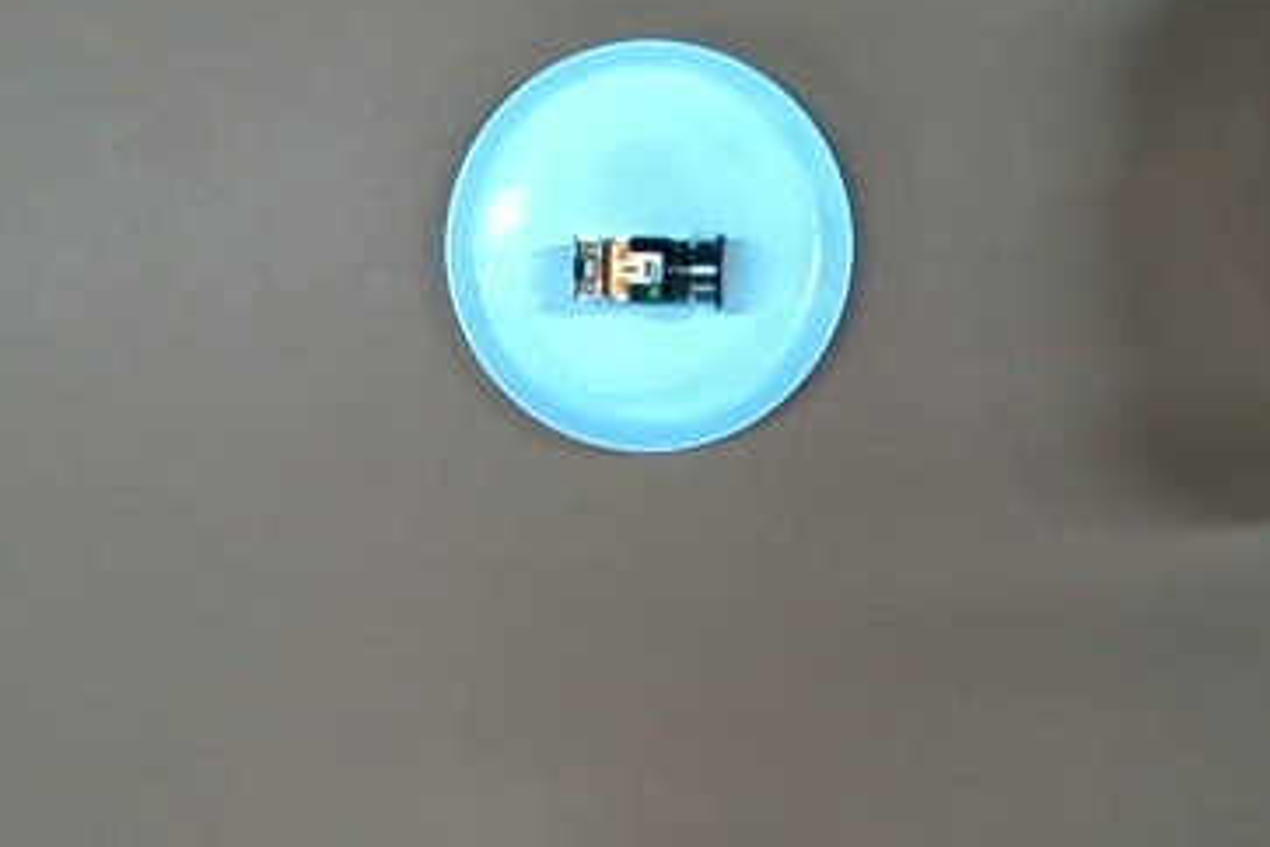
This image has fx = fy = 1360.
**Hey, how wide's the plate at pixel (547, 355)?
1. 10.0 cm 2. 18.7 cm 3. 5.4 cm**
2

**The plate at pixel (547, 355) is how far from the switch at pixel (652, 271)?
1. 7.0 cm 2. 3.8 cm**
1

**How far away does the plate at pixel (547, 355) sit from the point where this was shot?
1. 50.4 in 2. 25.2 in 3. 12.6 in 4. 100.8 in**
2

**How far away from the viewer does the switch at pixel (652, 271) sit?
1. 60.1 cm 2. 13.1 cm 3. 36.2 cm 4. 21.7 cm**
1

